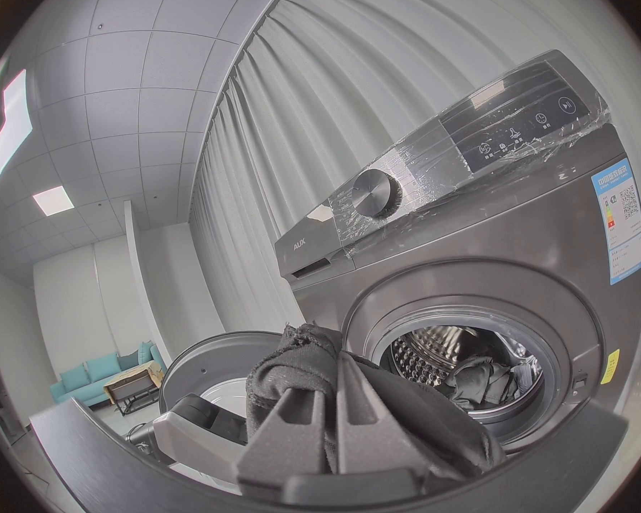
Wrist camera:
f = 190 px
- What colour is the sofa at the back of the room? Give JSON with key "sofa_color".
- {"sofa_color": "teal"}
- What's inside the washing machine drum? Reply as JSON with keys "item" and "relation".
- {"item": "dark fabric", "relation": "in the washing machine drum"}
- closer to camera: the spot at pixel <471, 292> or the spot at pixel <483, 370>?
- The spot at pixel <471, 292>
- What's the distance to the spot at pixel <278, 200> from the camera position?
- Roughly 121.0 cm
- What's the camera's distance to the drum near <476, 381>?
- Roughly 28.8 cm
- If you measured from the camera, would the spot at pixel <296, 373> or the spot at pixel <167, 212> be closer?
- The spot at pixel <296, 373>
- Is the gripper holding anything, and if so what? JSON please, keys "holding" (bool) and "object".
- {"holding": true, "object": "dark cloth"}
